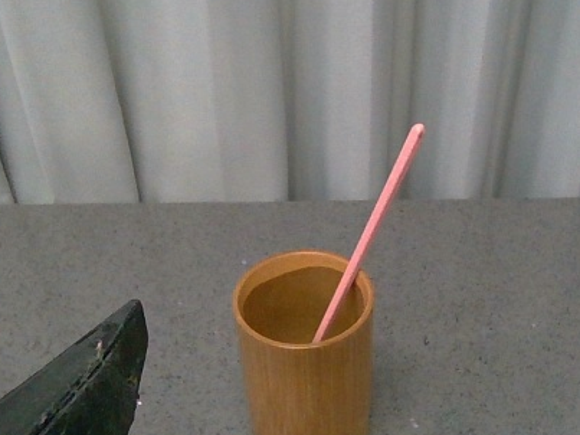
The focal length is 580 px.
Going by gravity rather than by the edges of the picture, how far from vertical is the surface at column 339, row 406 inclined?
Roughly 0 degrees
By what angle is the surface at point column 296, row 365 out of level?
Roughly 88 degrees
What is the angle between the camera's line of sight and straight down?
Roughly 56 degrees
